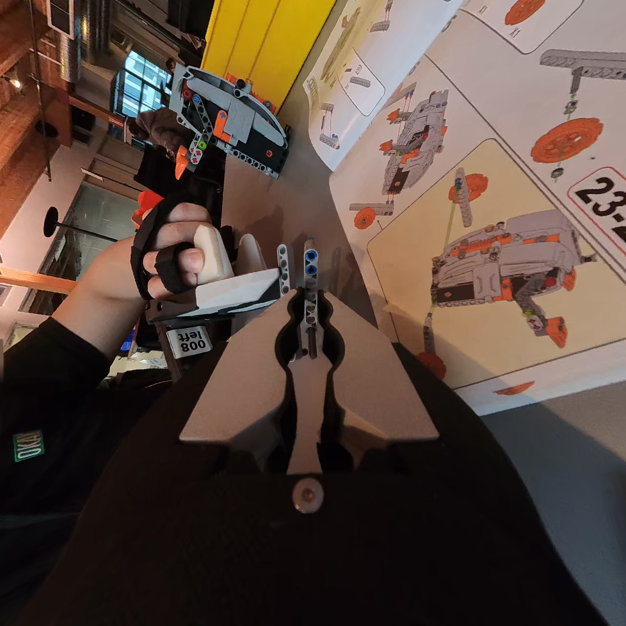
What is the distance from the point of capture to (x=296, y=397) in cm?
19.0

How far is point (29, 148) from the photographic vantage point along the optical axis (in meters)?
4.962

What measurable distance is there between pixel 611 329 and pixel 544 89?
0.291ft

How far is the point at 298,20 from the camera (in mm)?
285

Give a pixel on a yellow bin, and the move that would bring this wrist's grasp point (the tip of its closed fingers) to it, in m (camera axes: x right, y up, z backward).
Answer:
[271,40], offset (-0.045, 0.292, -0.142)

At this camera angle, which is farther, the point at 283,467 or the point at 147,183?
the point at 147,183

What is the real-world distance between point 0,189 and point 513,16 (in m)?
7.357

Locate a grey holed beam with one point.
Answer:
(310, 305)

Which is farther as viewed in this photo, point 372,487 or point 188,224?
point 188,224

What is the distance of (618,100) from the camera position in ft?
0.260

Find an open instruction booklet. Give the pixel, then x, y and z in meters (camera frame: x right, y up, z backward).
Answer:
(491, 152), at (0.073, 0.065, -0.107)

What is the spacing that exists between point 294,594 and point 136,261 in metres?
0.249

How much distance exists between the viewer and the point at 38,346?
379mm

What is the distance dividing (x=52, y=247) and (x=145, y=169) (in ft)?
14.305

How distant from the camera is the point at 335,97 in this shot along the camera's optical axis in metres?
0.192

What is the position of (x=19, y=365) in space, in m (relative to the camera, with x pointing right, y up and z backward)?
(-0.402, -0.072, -0.360)

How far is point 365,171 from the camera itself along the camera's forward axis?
0.525 ft

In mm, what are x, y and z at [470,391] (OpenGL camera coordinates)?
(58, -28, -96)

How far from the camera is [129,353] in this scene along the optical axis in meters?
3.151

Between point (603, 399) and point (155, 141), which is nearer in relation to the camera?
point (603, 399)
